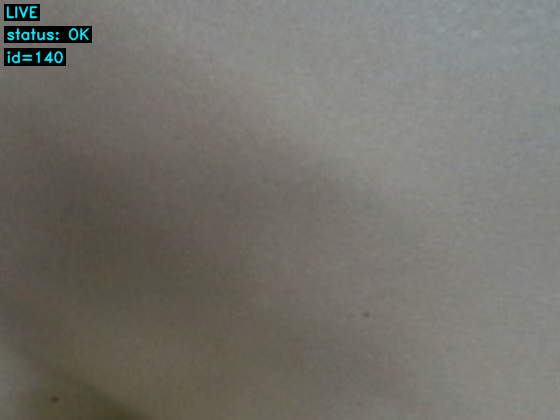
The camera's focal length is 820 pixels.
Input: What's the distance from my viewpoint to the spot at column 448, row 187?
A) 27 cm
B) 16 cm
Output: B)
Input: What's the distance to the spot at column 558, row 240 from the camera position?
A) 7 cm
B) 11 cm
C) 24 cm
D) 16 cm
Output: D)
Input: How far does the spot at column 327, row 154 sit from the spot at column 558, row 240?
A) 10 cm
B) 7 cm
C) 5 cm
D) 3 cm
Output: C)
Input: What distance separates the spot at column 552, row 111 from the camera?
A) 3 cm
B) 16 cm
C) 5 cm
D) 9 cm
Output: B)
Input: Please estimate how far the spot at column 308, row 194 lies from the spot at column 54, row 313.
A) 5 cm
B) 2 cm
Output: A)
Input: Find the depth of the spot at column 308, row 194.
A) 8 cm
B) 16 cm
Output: B)
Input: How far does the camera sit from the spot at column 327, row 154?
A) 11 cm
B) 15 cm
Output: B)
